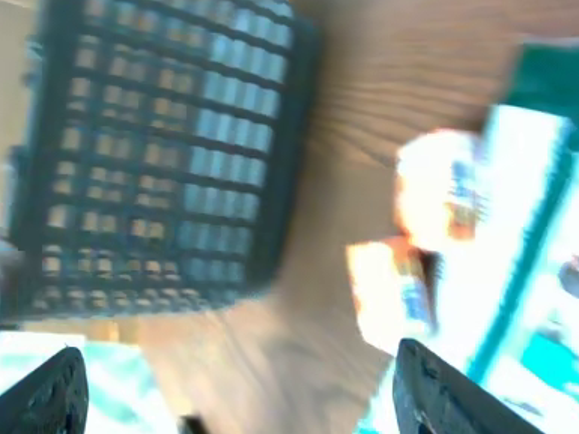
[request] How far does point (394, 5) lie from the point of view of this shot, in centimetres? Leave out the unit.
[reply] 43.3
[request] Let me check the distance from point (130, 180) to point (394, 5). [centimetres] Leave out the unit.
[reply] 28.1
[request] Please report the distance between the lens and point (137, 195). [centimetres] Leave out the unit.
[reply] 43.9
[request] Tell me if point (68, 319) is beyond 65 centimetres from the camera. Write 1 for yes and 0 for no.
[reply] 0
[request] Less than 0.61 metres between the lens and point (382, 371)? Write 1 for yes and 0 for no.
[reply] 1
